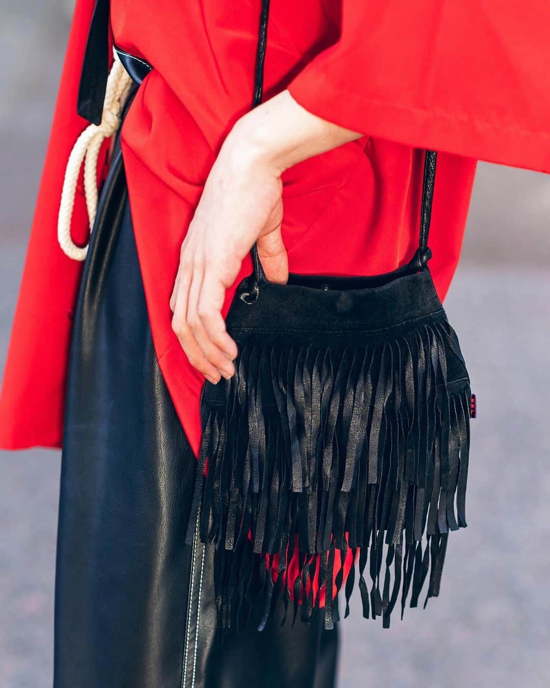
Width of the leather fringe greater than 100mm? Yes.
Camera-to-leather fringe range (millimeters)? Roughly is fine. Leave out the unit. 705
